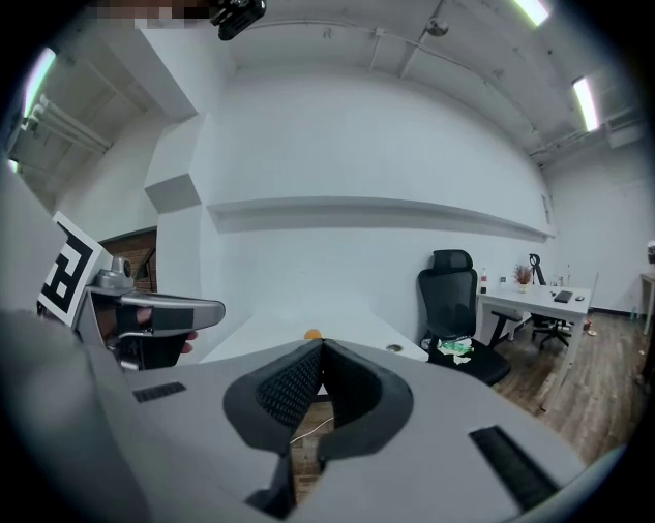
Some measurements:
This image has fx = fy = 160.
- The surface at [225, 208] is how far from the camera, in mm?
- roughly 859 mm
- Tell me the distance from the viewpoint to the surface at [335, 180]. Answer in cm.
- roughly 84.7 cm
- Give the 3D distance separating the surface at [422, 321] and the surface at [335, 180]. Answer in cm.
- roughly 118.3 cm
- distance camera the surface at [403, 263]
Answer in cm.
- roughly 103.9 cm
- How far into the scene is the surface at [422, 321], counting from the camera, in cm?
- roughly 105.3 cm
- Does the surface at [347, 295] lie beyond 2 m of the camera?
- nope
